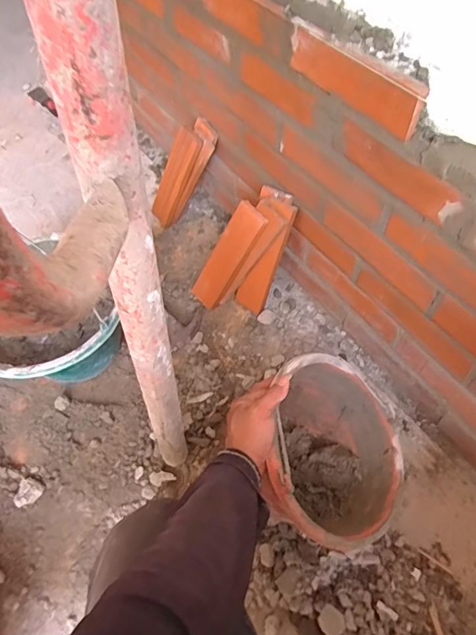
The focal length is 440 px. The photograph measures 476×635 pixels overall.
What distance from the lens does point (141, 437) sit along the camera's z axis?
76.9 centimetres

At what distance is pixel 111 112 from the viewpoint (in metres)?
0.242

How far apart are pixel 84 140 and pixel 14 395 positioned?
71.3 cm

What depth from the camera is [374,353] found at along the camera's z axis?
82.4 cm

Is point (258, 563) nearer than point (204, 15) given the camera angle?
Yes

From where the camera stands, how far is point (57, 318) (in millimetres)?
131

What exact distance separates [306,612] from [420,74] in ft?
2.309

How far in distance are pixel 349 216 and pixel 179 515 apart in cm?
49.9

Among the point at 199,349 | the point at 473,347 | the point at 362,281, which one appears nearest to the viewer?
the point at 473,347

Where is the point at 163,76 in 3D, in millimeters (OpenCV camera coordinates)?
(-171, -554, 1015)

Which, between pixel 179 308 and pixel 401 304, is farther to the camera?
pixel 179 308

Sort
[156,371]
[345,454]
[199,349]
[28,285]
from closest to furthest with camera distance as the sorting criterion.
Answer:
[28,285], [156,371], [345,454], [199,349]

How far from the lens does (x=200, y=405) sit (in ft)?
2.608

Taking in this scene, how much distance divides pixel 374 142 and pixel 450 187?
121 millimetres

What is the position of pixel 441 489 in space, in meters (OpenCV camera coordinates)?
(0.329, 0.278, 0.713)

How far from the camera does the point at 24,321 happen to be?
0.387ft

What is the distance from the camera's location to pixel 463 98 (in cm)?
49.5

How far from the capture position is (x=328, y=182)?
69.6 centimetres

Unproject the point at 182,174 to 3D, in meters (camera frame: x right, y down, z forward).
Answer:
(-0.118, -0.306, 0.946)

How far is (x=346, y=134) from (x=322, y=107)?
55 mm

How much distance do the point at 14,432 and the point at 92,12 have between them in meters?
0.748

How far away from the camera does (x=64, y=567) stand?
26.28 inches

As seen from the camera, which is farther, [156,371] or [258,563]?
[258,563]
